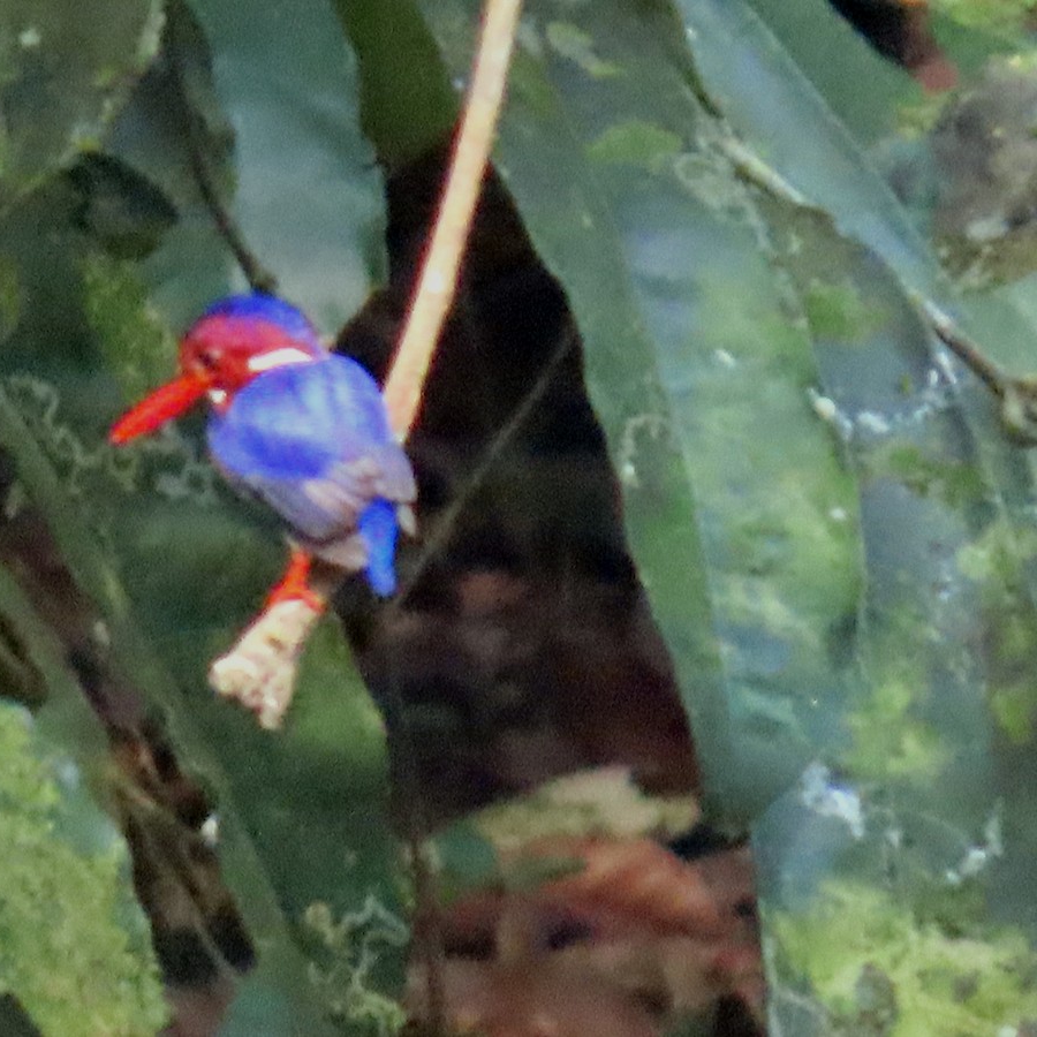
Say how far the thin branch @ (202, 166) is from the bird @ (292, 437). A rough figure will do.
0.15 m.

need width of the bird @ (292, 437)
A rough figure will do.
0.05 m.

Let me know the depth of the bird @ (292, 437). A rough figure will do.
0.75 m.

Please tell me the depth of the stem @ (81, 560) as seen from the camera. A rough figure will do.
0.85 m.

I want to know how far the thin branch @ (202, 166) is from the camera. A rough figure will do.
0.87 m.

